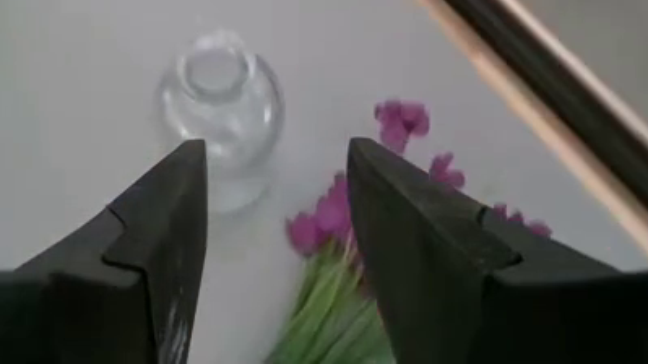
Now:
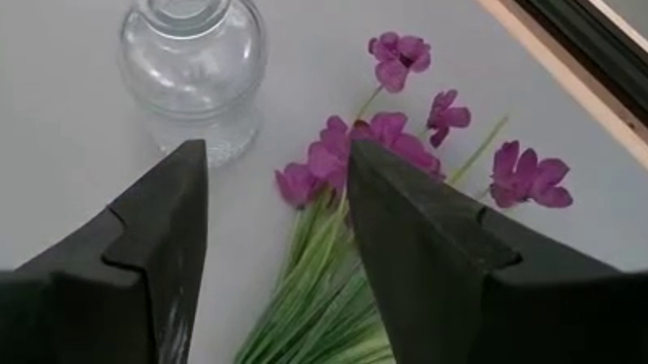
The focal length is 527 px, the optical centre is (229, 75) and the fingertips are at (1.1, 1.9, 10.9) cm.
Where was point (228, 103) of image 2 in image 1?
[247, 162]
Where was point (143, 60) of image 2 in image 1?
[175, 119]
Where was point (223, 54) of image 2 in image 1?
[245, 119]
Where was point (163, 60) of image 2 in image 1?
[193, 122]
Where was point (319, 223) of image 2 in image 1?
[325, 269]
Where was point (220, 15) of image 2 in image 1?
[246, 87]
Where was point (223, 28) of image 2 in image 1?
[247, 97]
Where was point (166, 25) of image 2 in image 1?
[198, 94]
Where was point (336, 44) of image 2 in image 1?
[346, 105]
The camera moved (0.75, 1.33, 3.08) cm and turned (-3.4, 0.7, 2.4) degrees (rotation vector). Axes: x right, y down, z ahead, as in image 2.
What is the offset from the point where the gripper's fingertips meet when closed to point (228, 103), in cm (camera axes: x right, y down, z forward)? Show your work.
Match in image 1: (247, 162)
Lens distortion: small
With the camera's turn undone = (247, 162) rotated by (3.4, -0.7, -2.4) degrees = (243, 129)
Parallax in y = 129 − 103 = 26 px
Pixels from centre = 129 − 75 = 54 px
Depth = (focal length × move down − pixels from centre × move ahead) / parallax = (527 × 1.33 − 54 × 3.08) / 26 = (700.91 − 166.32) / 26 = 534.59 / 26 = 20.6 cm
Right of the camera = (x − centre x) × depth / focal length = (228 − 229) × 20.6 / 527 = 0.0 cm
Down from the camera = (y − centre y) × depth / focal length = (103 − 75) × 20.6 / 527 = 1.1 cm
Offset = (right, down, depth) − fingertips = (0.0, 1.1, 20.6) − (1.1, 1.9, 10.9) = (-1.1, -0.8, 9.7) cm
Between the fingers? no
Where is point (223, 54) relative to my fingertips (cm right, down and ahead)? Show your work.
Match in image 1: (245, 119)
Lens distortion: small
With the camera's turn undone = (245, 119) rotated by (3.4, -0.7, -2.4) degrees = (240, 87)
Parallax in y = 87 − 54 = 33 px
Pixels from centre = 87 − 75 = 12 px
Depth = (focal length × move down − pixels from centre × move ahead) / parallax = (527 × 1.33 − 12 × 3.08) / 33 = (700.91 − 36.96) / 33 = 663.95 / 33 = 20.1 cm
Right of the camera = (x − centre x) × depth / focal length = (223 − 229) × 20.1 / 527 = -0.2 cm
Down from the camera = (y − centre y) × depth / focal length = (54 − 75) × 20.1 / 527 = -0.8 cm
Offset = (right, down, depth) − fingertips = (-0.2, -0.8, 20.1) − (1.1, 1.9, 10.9) = (-1.3, -2.7, 9.2) cm
Between the fingers? no
